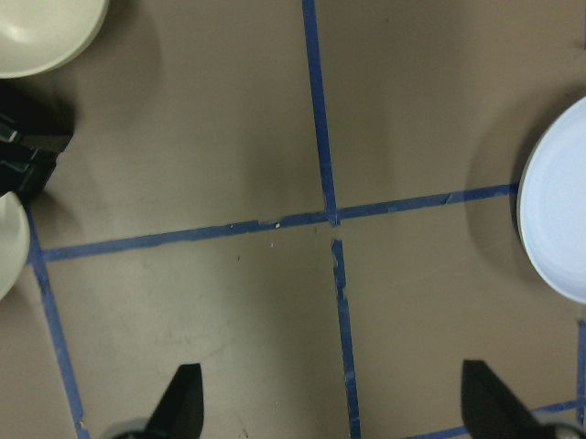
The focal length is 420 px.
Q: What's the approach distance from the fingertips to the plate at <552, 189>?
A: 25.0 cm
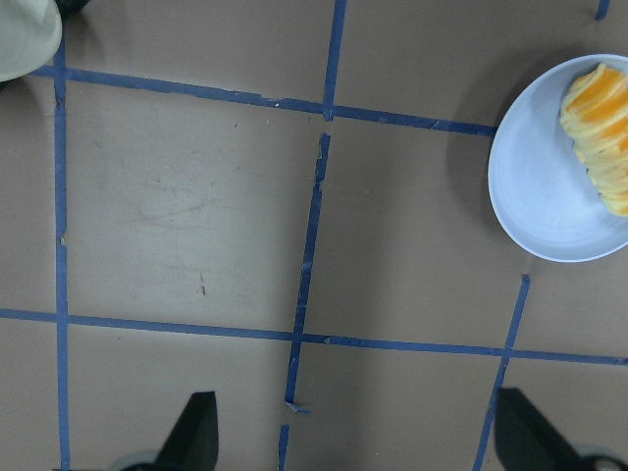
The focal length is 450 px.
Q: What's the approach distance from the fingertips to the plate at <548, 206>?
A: 31.5 cm
